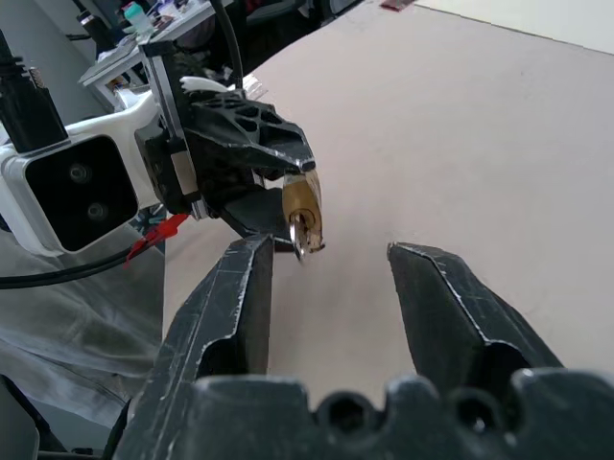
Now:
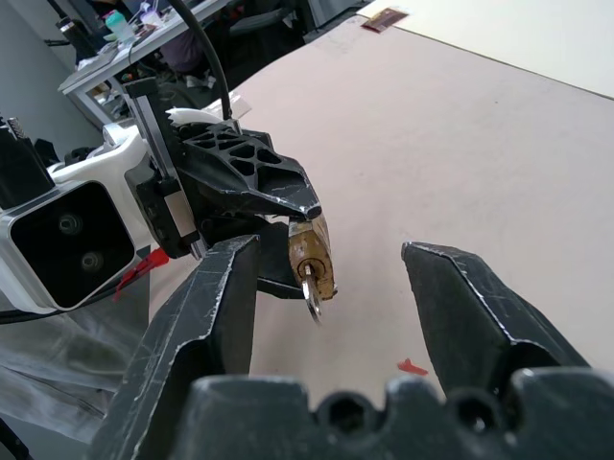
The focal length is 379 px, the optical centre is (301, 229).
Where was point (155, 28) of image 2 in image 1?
[173, 19]
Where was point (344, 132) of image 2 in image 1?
[360, 111]
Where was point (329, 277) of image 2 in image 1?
moved
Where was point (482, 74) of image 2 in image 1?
[507, 46]
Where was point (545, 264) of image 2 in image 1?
[576, 241]
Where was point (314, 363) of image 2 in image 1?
[324, 344]
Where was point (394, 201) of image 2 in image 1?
[411, 178]
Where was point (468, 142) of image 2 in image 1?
[491, 116]
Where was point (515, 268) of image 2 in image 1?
[542, 245]
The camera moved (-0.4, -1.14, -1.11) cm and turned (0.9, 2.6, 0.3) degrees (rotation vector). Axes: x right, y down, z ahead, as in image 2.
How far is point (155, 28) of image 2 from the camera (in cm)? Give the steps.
Match in image 1: (173, 19)
Lens distortion: small
Corrected for the turn = (173, 19) rotated by (-0.9, -2.6, -0.3) degrees = (154, 24)
Disparity in y = 24 - 28 = -4 px, too small to triangulate
Depth by eye ~ 158.4 cm
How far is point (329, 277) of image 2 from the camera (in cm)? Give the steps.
Match in image 1: it moved, so can't triangulate
Depth by eye ~ 12.5 cm
